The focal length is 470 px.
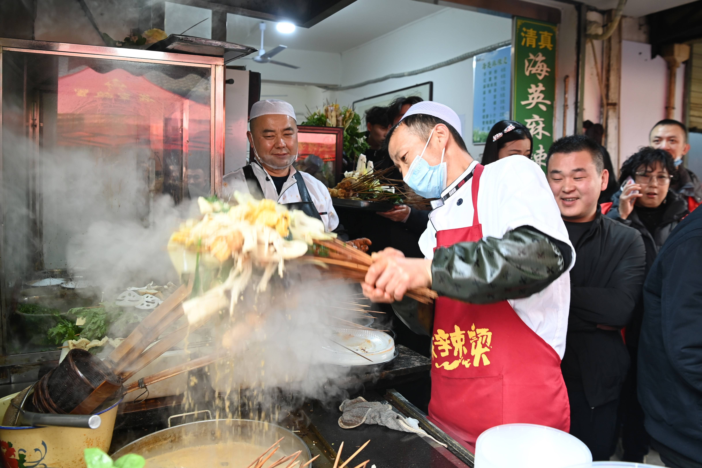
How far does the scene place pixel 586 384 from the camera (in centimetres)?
241

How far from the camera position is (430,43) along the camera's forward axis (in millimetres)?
7551

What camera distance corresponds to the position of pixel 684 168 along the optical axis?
163 inches

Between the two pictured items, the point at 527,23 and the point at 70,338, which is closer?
the point at 70,338

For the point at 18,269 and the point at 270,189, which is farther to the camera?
the point at 270,189

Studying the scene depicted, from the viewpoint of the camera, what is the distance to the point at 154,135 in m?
2.52

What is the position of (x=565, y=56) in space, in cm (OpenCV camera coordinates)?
(220, -183, 486)

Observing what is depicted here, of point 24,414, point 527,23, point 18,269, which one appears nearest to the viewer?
point 24,414

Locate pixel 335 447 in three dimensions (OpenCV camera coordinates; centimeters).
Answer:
(-6, 77, 170)

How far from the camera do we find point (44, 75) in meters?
2.32

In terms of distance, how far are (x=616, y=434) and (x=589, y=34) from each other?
152 inches

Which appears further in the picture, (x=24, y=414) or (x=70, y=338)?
(x=70, y=338)

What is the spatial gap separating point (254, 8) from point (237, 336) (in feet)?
6.91

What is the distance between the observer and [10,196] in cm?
227

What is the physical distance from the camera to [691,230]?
6.31 ft

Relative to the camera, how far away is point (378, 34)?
8.64 metres

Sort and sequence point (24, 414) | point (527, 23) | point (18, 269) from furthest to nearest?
1. point (527, 23)
2. point (18, 269)
3. point (24, 414)

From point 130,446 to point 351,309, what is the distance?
1.00m

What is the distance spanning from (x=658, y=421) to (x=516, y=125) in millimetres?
2278

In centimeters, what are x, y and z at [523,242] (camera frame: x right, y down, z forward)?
(53, 3, 145)

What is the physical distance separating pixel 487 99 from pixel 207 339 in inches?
208

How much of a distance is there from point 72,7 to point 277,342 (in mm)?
2686

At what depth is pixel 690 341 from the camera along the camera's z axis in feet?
6.07
